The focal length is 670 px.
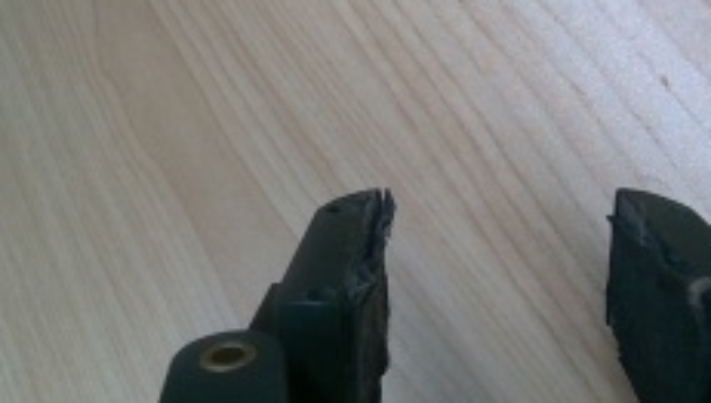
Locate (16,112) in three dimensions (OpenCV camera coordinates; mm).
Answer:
(-100, -26, 214)

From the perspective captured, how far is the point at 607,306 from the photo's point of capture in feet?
0.398

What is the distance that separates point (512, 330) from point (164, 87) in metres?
0.115

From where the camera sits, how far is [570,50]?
0.139 m

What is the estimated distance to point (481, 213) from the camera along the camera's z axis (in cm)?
13.9

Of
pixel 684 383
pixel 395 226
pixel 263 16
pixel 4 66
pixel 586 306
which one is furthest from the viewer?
pixel 4 66

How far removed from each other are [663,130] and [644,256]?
0.054 metres

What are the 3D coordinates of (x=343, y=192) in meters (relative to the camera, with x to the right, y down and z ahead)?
(-0.002, -0.002, 0.156)

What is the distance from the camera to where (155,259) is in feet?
0.577

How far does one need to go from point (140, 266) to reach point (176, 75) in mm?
52

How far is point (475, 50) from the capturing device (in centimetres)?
14.9

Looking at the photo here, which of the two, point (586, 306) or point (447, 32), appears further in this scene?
point (447, 32)

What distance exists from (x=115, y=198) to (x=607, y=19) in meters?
0.133

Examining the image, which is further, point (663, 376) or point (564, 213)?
point (564, 213)

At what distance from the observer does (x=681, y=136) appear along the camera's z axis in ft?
0.406

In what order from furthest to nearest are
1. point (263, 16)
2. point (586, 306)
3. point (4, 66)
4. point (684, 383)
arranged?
1. point (4, 66)
2. point (263, 16)
3. point (586, 306)
4. point (684, 383)

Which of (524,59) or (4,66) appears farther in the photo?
(4,66)

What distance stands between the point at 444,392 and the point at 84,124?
0.129 meters

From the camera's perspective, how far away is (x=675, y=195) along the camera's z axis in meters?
0.122

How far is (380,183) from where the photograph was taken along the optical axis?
5.98 inches

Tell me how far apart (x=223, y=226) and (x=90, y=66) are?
0.072 metres

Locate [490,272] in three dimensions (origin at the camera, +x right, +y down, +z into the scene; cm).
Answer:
(2.8, 1.5, 13.5)

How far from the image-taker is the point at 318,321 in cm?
7.4
